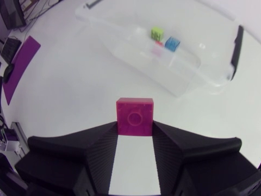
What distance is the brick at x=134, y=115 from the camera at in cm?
9.8cm

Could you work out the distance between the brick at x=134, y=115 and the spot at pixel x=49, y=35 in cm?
59.4cm

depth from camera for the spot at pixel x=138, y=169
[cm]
26.0cm

